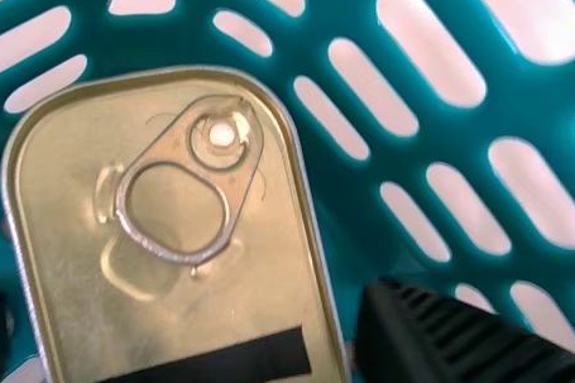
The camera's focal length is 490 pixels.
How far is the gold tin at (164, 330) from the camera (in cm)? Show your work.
Actual size: about 5.8 cm
Edge pixels: (42, 358), (331, 294)
Size in pixels = sqrt((331 - 42)^2 + (358 - 294)^2) = 296 px
Distance from the camera = focal length * actual size / size in pixels = 490 * 5.8 / 296 = 9.6 cm
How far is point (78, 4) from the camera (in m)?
0.097
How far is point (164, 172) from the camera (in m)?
0.096
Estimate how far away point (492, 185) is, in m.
0.098
